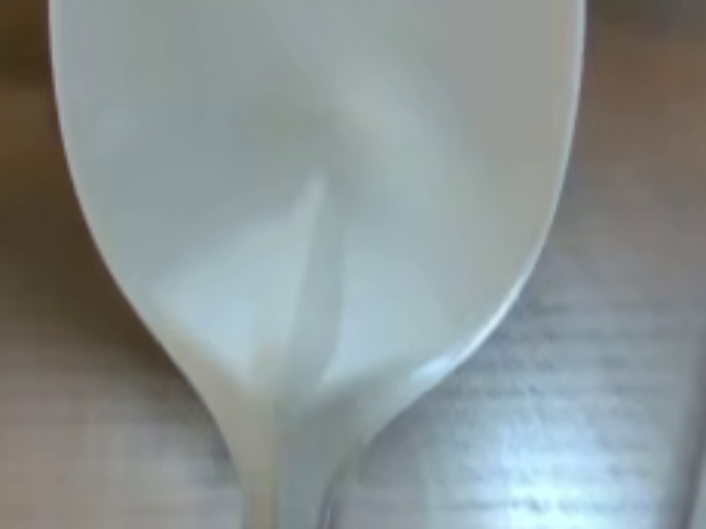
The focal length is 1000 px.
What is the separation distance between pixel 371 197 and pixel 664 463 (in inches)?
1.86

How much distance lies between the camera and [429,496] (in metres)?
0.11

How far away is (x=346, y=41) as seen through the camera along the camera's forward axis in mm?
86

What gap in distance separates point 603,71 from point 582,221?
15 mm

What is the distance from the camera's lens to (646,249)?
0.331 feet

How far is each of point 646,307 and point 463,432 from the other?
23 millimetres

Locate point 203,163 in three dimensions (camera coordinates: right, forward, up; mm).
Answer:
(-14, 89, 9)

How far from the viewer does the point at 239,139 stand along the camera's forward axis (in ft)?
0.29

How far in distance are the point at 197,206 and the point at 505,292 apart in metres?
0.03

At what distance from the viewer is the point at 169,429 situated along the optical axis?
0.11 m

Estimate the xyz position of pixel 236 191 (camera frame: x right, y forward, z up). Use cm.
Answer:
(-1.1, 9.0, 0.7)

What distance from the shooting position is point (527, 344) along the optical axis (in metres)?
0.10

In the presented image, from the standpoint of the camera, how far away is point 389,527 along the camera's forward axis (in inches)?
4.53

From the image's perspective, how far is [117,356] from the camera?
10.5 cm

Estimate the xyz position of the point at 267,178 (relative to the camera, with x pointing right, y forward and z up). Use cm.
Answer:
(-0.8, 9.0, 0.8)

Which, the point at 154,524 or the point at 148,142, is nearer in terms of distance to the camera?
the point at 148,142

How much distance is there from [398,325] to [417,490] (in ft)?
0.09

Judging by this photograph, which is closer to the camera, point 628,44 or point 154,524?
point 628,44

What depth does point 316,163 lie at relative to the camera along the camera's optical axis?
89 millimetres
